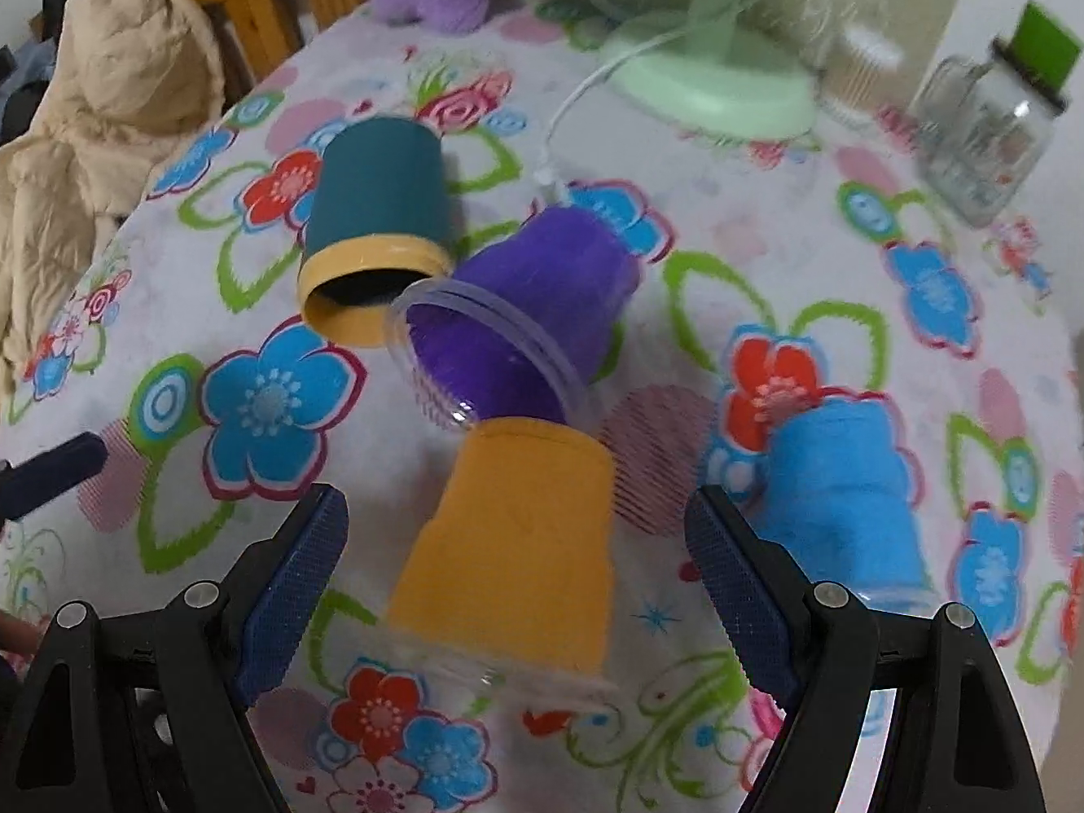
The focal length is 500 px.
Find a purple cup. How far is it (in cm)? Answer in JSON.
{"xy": [511, 335], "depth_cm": 14.1}
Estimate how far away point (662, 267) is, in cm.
24.0
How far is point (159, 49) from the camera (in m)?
0.42
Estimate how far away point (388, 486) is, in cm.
19.4
